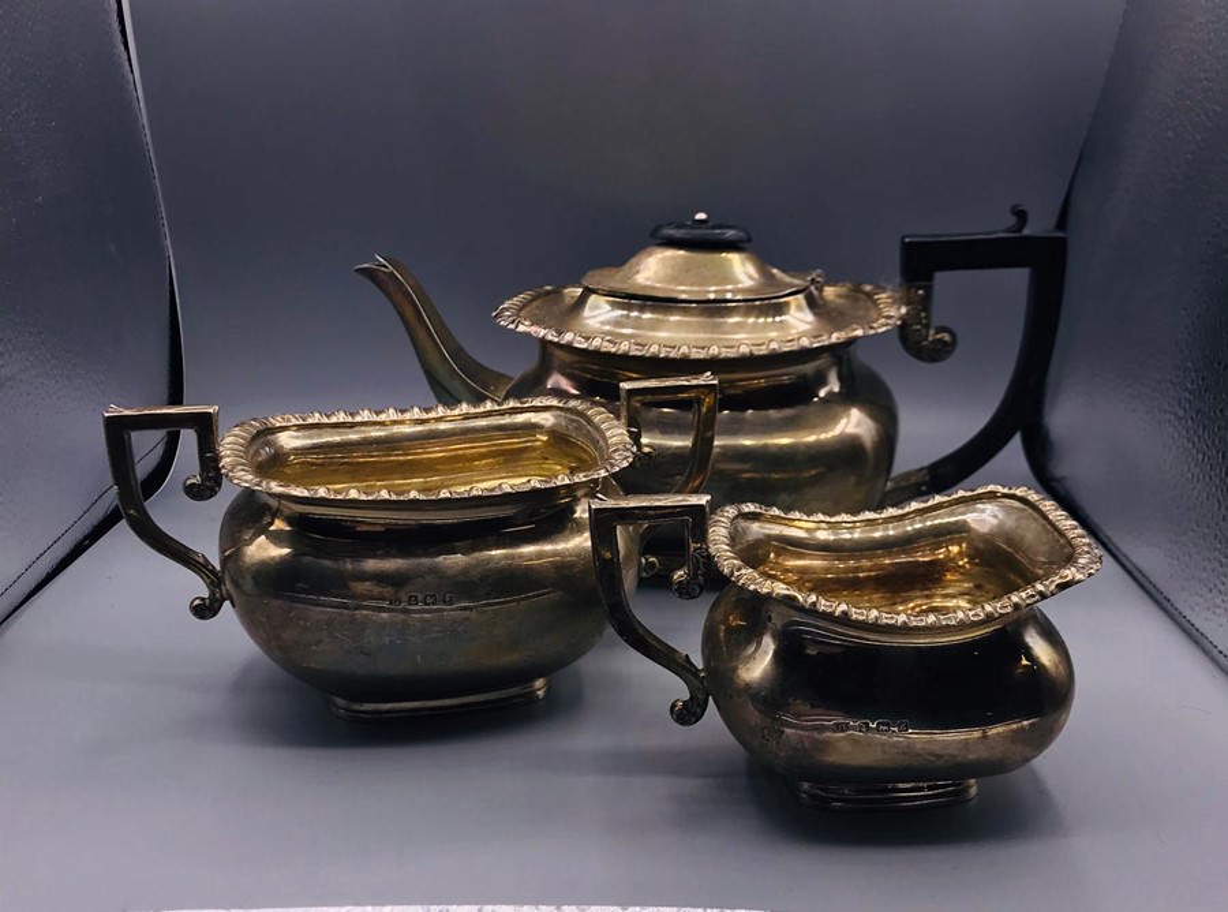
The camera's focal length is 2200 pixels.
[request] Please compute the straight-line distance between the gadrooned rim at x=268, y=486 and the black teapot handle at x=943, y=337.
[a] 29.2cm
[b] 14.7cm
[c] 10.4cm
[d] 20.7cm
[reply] a
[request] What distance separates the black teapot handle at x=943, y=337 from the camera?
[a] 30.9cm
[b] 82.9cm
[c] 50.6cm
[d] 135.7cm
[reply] b
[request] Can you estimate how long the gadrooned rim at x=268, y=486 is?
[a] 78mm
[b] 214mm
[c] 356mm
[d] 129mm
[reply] d
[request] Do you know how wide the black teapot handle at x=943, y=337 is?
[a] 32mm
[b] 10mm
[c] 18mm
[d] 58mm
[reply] d
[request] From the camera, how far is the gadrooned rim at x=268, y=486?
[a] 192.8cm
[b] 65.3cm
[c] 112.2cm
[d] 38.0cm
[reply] b
